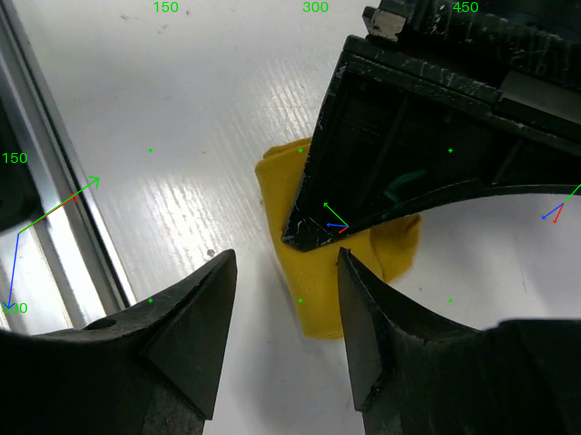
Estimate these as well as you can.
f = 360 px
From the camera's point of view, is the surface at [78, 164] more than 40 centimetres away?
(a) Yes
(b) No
(b) No
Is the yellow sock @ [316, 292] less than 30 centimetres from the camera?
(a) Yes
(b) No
(a) Yes
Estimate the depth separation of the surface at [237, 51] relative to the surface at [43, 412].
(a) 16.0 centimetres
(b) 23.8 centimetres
(a) 16.0 centimetres
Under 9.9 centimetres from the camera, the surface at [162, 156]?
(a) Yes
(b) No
(b) No
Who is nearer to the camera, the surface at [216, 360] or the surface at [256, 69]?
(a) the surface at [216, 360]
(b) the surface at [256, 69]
(a) the surface at [216, 360]
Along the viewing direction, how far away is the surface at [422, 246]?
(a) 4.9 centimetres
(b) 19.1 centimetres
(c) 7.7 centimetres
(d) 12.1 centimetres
(b) 19.1 centimetres
